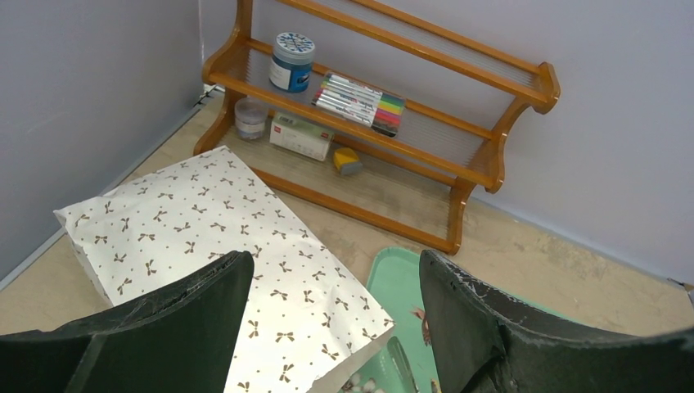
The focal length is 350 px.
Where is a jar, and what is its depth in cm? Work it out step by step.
Position in the image: (292, 48)
Endpoints: (287, 90), (296, 33)
Size in the image = √((296 − 287)² + (90 − 33)²) = 58 px
Actual size ≈ 8.8 cm
Depth = focal length × actual size / size in the image = 350 × 8.8 / 58 = 53.1 cm
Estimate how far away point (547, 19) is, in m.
0.501
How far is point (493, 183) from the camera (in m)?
0.544
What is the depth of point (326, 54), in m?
0.626
